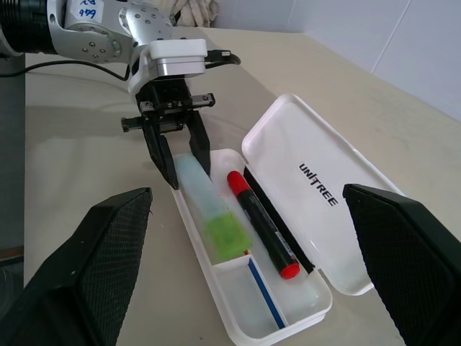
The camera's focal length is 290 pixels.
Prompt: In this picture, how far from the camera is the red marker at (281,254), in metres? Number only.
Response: 0.25

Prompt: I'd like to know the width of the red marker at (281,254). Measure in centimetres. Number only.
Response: 2

